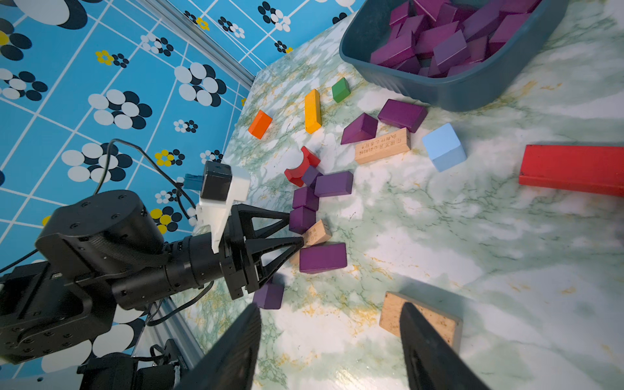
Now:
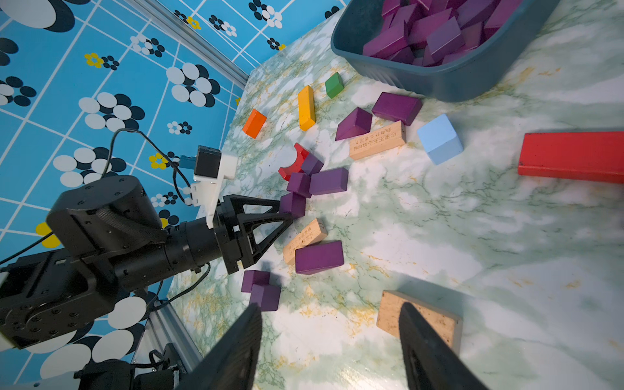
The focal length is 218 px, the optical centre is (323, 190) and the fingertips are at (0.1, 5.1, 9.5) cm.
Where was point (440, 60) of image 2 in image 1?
[445, 71]
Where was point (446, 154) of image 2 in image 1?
[450, 162]
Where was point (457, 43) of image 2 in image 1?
[462, 55]
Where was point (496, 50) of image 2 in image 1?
[500, 64]
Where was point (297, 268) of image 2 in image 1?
[301, 267]
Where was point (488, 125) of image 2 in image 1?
[491, 135]
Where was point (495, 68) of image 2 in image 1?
[499, 81]
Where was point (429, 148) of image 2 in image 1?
[433, 156]
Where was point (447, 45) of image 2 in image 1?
[453, 57]
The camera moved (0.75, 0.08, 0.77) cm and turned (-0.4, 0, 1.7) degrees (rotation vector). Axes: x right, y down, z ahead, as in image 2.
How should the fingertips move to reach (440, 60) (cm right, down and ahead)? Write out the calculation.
Match in image 1: (445, 71)
Lens distortion: small
Corrected for the turn = (445, 71) rotated by (0.4, 0, -1.7) degrees = (442, 65)
Disparity in y = 65 - 60 = 5 px, too small to triangulate
Depth by eye ~ 23.8 cm
Right of the camera ~ 12.6 cm
Down from the camera ~ -13.3 cm
From the fingertips = (right, down, depth) - fingertips = (12.6, -13.3, 23.8) - (0.1, 5.1, 9.5) = (12.5, -18.4, 14.3) cm
Would closing now pinch that exact spot? no
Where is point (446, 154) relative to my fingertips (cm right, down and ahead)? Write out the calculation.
Match in image 1: (450, 162)
Lens distortion: small
Corrected for the turn = (450, 162) rotated by (0.4, 0, -1.7) degrees = (449, 157)
Disparity in x = 449 - 446 = 3 px, too small to triangulate
Depth by eye ~ 21.8 cm
Right of the camera ~ 12.2 cm
Down from the camera ~ -3.3 cm
From the fingertips = (right, down, depth) - fingertips = (12.2, -3.3, 21.8) - (0.1, 5.1, 9.5) = (12.1, -8.4, 12.3) cm
Would closing now pinch that exact spot? no
